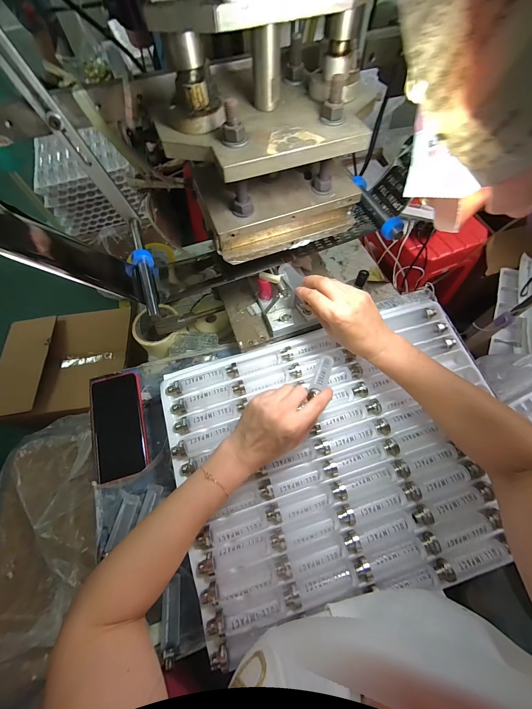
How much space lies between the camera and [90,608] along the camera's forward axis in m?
0.23

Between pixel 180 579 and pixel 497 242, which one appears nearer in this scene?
pixel 180 579

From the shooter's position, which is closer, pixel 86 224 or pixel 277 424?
pixel 277 424

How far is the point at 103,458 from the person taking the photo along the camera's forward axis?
723 millimetres

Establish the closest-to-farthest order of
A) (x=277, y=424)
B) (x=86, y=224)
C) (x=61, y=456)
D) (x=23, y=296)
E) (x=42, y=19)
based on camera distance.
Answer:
(x=277, y=424) → (x=61, y=456) → (x=23, y=296) → (x=86, y=224) → (x=42, y=19)

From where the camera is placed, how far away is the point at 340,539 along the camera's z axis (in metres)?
0.31

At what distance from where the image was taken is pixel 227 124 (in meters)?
0.22

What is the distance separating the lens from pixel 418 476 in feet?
1.08

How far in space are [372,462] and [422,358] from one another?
142 millimetres

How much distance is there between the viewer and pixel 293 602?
0.29 metres

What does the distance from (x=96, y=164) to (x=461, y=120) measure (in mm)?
383

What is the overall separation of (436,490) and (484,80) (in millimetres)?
371

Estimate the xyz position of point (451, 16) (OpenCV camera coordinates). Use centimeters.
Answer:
(5.3, -9.6, 7.6)

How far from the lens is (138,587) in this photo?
24.6cm

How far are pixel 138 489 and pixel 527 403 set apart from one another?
0.78 meters

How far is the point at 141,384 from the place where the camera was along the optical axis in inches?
17.83

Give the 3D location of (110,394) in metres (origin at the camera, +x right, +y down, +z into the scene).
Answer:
(-0.451, 0.117, 0.774)

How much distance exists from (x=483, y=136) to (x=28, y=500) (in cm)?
92.3

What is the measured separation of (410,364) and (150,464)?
0.39m

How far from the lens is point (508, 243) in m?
0.93

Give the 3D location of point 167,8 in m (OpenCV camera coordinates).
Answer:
(-0.065, -0.227, 0.175)

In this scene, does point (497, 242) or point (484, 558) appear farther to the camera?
point (497, 242)

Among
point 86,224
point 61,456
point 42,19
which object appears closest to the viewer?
point 61,456
